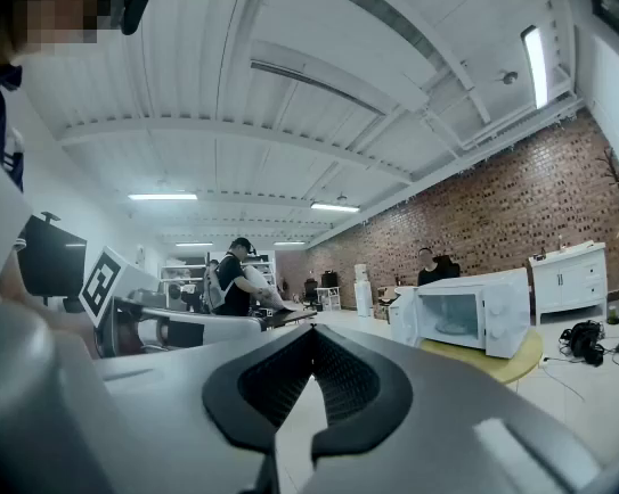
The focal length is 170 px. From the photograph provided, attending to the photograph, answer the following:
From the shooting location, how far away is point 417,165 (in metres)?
2.774

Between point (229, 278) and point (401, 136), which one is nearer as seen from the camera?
point (229, 278)

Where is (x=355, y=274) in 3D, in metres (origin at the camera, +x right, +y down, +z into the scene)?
(1.313, 0.811, 4.817)

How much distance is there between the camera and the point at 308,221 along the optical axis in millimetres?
5278

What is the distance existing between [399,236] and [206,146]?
3.861m

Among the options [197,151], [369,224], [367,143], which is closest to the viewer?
[197,151]

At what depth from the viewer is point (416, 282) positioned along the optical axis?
121.86 inches

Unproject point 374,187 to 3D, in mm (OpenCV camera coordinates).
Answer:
(1451, -1346, 3576)

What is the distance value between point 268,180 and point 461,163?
3436mm

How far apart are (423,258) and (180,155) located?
3.702m

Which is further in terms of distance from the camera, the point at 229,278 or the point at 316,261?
the point at 316,261

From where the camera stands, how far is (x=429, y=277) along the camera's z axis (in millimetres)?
1989

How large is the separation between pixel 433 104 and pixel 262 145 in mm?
2306

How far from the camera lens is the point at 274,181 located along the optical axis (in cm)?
307.7

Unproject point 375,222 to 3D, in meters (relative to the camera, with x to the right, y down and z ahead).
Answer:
(1.656, -0.616, 4.100)

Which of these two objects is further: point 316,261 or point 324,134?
point 316,261

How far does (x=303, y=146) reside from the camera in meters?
2.067

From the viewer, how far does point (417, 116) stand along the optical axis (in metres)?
1.686

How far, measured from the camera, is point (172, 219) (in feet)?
12.700

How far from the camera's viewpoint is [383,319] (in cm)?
351.2

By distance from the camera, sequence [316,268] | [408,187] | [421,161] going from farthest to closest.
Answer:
[316,268] → [408,187] → [421,161]

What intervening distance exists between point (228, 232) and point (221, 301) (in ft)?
12.959

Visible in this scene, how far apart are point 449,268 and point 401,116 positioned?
2082mm
